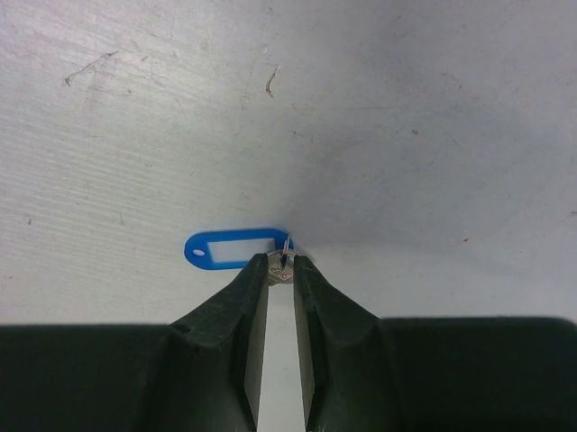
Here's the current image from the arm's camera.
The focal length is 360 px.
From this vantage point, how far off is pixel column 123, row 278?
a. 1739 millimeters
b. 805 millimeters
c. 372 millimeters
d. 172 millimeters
d

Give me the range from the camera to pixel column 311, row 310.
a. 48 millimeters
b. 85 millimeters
b

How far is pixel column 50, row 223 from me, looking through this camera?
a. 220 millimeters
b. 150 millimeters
b

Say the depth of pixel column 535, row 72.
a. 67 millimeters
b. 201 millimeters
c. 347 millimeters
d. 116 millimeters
d

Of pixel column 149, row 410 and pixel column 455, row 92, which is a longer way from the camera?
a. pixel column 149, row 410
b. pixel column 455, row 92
b

